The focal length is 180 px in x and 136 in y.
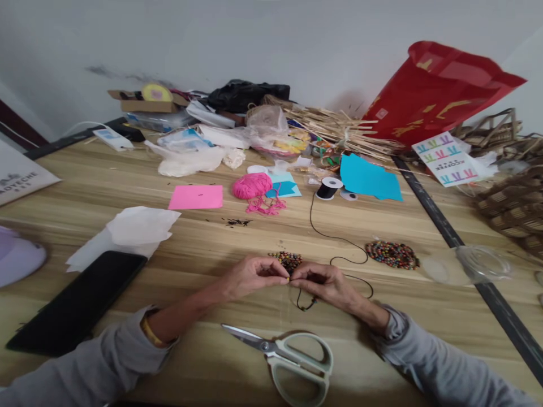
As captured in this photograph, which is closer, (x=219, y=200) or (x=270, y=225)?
(x=270, y=225)

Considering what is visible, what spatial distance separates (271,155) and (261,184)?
21.7 centimetres

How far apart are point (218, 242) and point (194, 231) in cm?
6.2

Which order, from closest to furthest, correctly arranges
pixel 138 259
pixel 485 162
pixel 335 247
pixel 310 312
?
pixel 310 312
pixel 138 259
pixel 335 247
pixel 485 162

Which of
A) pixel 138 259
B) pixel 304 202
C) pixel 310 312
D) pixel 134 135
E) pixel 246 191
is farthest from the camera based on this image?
pixel 134 135

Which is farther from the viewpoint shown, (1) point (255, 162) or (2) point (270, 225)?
(1) point (255, 162)

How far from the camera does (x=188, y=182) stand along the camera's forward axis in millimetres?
509

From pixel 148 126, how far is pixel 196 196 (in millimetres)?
510

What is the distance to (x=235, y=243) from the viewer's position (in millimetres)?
374

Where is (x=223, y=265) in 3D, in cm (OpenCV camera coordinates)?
(-9.1, 15.7, 33.6)

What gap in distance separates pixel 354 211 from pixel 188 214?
434 mm

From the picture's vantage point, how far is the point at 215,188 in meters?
0.502

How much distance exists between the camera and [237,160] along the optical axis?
1.916 feet

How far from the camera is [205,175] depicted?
1.780 feet

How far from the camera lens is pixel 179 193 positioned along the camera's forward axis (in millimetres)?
474

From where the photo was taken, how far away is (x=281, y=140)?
62.3 cm

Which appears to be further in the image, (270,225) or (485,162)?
(485,162)

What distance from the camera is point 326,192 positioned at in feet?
1.650

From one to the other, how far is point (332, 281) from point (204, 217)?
320 millimetres

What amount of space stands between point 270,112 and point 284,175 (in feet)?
0.942

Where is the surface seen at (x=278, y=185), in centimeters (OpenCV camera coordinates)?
(2.2, -7.2, 53.9)

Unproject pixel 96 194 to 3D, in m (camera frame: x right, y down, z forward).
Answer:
(-0.415, -0.027, 0.445)

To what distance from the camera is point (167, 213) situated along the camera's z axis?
0.417m
